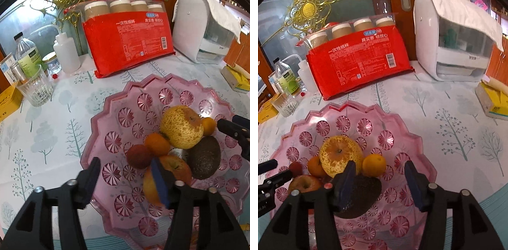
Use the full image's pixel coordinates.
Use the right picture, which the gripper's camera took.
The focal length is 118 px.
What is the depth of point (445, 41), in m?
0.191
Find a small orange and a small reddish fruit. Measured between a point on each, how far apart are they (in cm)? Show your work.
Small orange: at (374, 165), depth ≈ 14.9 cm
Small reddish fruit: at (296, 167), depth ≈ 15.8 cm
Difference in the image plane ≈ 13.8 cm
Depth difference = 15.8 - 14.9 = 0.9 cm
Distance = √(difference in the image plane² + depth difference²) = √(13.8² + 0.9²) = 13.8 cm
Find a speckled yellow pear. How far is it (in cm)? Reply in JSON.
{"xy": [339, 154], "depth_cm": 14.8}
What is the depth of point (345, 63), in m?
0.255
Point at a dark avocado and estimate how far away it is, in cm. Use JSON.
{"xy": [364, 194], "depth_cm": 12.8}
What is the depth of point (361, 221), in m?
0.140
